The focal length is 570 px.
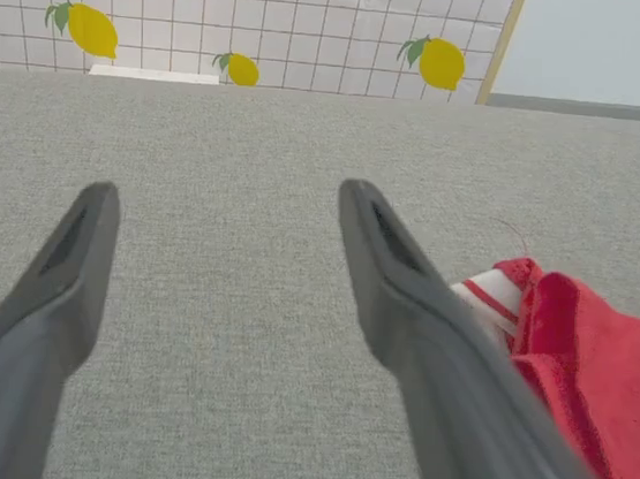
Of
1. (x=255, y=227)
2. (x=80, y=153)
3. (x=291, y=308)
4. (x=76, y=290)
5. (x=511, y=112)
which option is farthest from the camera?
(x=511, y=112)

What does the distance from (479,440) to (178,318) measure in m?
0.185

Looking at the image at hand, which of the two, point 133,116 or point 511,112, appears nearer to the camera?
point 133,116

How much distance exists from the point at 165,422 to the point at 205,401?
0.017m

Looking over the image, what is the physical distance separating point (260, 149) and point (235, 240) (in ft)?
0.305

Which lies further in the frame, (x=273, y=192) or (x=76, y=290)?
(x=273, y=192)

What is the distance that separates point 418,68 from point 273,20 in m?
0.262

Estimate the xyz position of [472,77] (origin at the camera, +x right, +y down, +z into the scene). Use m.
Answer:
(0.256, -0.279, 0.995)

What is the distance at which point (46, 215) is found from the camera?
0.884ft

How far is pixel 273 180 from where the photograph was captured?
0.327 metres

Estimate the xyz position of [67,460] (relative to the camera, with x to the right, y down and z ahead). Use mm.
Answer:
(-86, 76, 190)

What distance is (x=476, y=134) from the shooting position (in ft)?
1.404

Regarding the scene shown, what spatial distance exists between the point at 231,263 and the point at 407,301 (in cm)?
18.9

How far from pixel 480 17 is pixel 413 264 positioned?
93.9 centimetres

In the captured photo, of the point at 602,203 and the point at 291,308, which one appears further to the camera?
the point at 602,203

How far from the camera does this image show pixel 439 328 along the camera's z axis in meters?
0.084

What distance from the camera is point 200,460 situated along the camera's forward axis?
201 millimetres

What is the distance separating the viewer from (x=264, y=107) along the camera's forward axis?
1.331ft

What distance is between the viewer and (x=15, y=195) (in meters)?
0.276

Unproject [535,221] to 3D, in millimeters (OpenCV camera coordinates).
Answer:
(118, -12, 343)

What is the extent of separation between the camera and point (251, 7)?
854 mm

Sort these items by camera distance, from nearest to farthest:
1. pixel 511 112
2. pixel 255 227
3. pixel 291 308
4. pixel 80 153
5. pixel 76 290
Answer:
pixel 76 290 → pixel 291 308 → pixel 255 227 → pixel 80 153 → pixel 511 112

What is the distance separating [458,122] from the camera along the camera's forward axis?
442 mm
